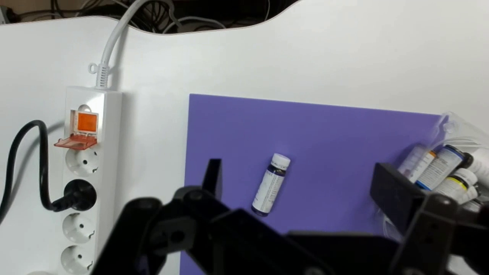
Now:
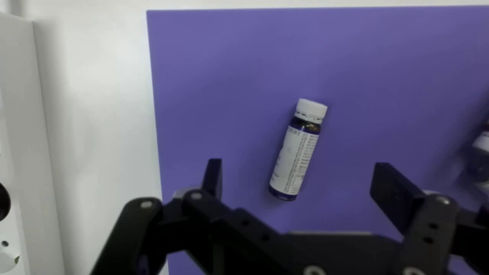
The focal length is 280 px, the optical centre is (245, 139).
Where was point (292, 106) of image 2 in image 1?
[269, 158]
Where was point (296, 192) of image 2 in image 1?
[268, 211]
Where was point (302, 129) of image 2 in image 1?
[274, 172]
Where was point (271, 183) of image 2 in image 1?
[253, 204]
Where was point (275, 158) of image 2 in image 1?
[257, 189]
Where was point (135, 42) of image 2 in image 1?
[180, 110]
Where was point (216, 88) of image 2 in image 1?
[225, 142]
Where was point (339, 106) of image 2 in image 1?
[299, 161]
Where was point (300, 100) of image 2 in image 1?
[274, 154]
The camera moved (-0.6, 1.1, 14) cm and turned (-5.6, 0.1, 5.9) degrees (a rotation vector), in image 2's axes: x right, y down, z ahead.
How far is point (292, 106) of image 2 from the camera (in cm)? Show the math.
In image 1: (269, 158)
Lens distortion: small
Without the rotation = (269, 158) rotated by (5.6, -0.1, -5.9) degrees = (269, 128)
Disparity in x = 269 - 292 = -23 px
Pixels from centre = 269 - 245 = 24 px
Depth = (focal length * move right - pixels from centre * move ahead) / disparity = (280 * (-0.6) - 24 * 14) / (-23) = (-168 - 336) / (-23) = -504 / (-23) = 21.9 cm
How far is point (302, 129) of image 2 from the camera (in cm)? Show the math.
In image 1: (274, 172)
Lens distortion: small
Without the rotation = (274, 172) rotated by (5.6, -0.1, -5.9) degrees = (275, 141)
Disparity in x = 275 - 302 = -27 px
Pixels from centre = 275 - 245 = 30 px
Depth = (focal length * move right - pixels from centre * move ahead) / disparity = (280 * (-0.6) - 30 * 14) / (-27) = (-168 - 420) / (-27) = -588 / (-27) = 21.8 cm
